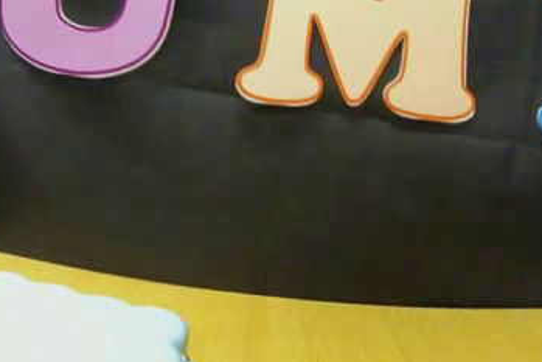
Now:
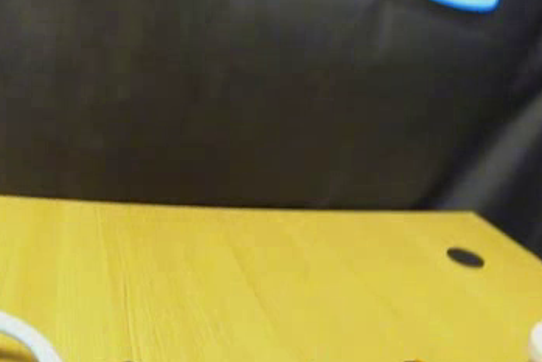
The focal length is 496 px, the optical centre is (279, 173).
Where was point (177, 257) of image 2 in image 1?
[356, 343]
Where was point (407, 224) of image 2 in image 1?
[533, 318]
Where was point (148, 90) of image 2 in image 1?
[339, 219]
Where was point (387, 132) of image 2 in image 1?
[522, 245]
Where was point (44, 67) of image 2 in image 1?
[262, 201]
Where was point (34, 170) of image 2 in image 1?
[250, 273]
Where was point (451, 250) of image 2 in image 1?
out of view
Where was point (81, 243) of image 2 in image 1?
[286, 330]
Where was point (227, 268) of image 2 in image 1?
[392, 352]
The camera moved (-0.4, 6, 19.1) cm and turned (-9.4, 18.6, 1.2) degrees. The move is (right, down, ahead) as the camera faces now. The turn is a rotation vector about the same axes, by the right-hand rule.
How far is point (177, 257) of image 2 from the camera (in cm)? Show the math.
Same point in image 1: (356, 343)
Lens distortion: too large to triangulate
Depth by eye ≈ 47.9 cm
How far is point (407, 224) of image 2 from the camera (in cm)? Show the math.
Same point in image 1: (533, 318)
Lens distortion: too large to triangulate
Depth by eye ≈ 69.1 cm
